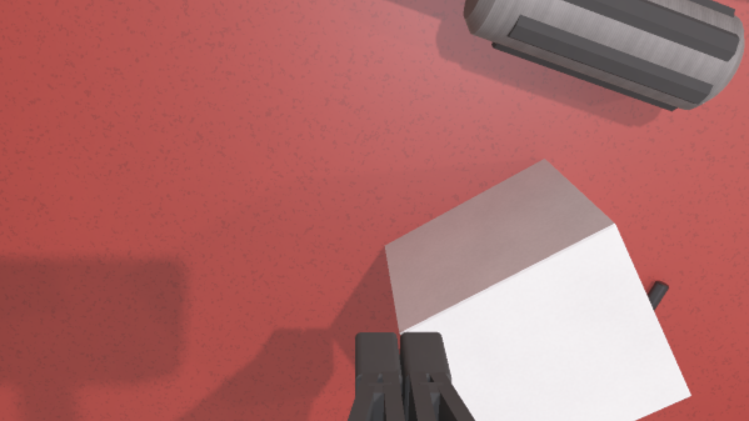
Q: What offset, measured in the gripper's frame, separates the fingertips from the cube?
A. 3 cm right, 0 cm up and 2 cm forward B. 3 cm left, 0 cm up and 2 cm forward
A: A
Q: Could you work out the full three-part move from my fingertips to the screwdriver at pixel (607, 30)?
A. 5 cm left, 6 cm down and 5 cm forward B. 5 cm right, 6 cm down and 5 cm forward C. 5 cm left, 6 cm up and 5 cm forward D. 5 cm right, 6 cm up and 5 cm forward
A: D
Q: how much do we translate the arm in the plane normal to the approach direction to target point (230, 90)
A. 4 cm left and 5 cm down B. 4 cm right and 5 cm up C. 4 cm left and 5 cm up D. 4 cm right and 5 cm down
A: C
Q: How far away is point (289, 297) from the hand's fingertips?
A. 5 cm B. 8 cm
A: B
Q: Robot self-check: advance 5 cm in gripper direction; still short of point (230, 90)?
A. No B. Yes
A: B
